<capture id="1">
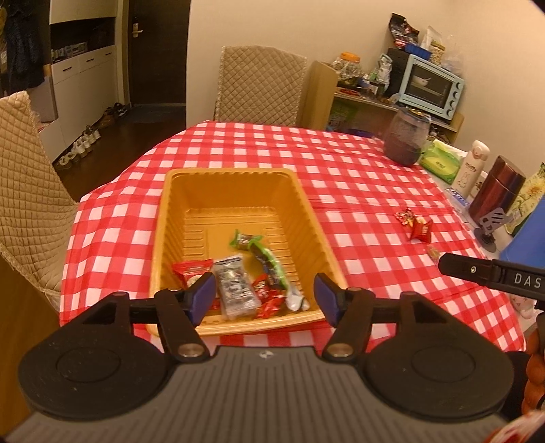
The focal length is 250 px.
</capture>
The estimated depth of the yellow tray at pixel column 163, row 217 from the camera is 31.7 centimetres.
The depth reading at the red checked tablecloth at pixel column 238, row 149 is 60.6 centimetres.
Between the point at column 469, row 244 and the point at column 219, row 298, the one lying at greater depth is the point at column 469, row 244.
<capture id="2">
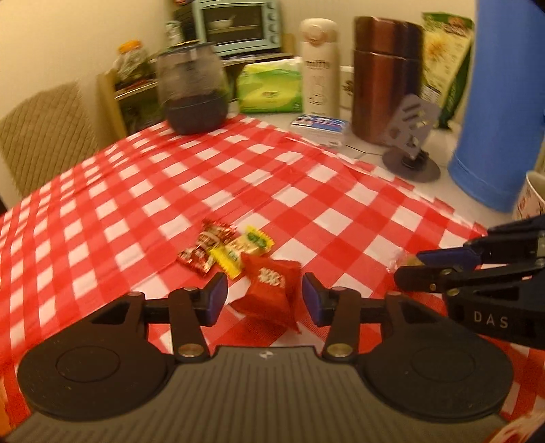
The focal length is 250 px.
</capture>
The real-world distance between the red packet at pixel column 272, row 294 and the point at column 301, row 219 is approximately 11.1 centimetres.
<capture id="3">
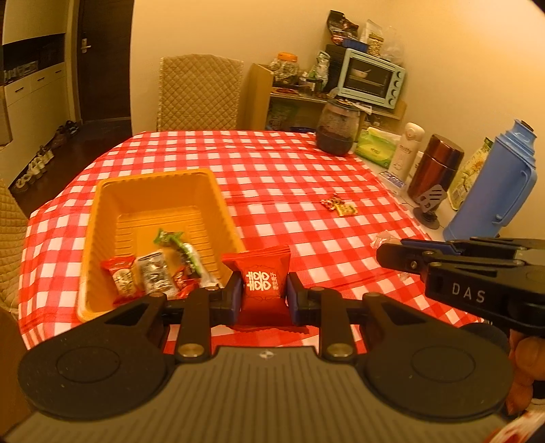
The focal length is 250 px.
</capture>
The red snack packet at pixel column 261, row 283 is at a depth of 14.1 centimetres.
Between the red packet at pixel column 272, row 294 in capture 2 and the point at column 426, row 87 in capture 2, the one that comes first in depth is the red packet at pixel column 272, row 294 in capture 2.
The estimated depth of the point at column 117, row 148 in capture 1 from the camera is 199.9 centimetres.
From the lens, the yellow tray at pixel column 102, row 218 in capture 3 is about 34.7 centimetres away.
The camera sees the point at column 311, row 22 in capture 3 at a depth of 123.9 centimetres.
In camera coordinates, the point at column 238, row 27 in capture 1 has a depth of 113.7 centimetres.
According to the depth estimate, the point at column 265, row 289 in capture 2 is 14.6 centimetres from the camera.
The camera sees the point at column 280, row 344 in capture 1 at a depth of 27.5 centimetres.
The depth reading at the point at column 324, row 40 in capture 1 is 120.1 centimetres.
